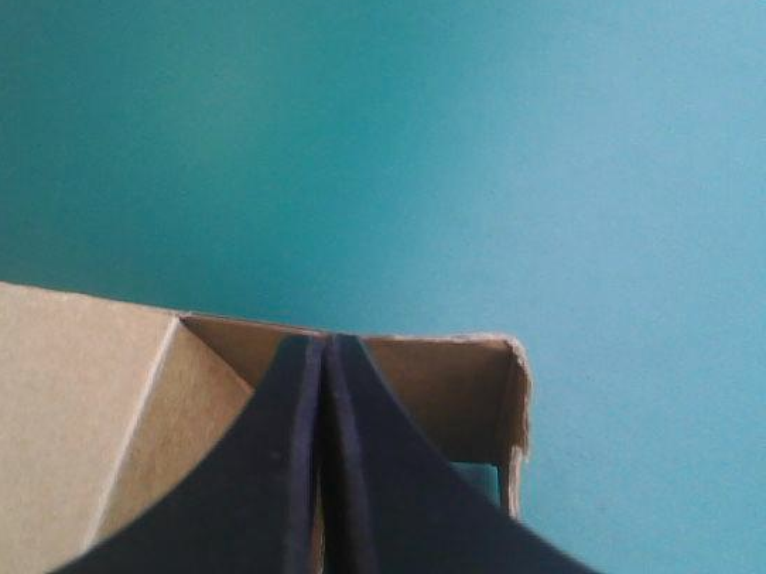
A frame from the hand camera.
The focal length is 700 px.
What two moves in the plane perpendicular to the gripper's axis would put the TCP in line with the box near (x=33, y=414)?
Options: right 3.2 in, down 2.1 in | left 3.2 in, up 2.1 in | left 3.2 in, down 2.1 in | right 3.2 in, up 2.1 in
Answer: left 3.2 in, down 2.1 in
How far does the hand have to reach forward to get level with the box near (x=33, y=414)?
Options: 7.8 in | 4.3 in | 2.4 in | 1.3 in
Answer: 2.4 in
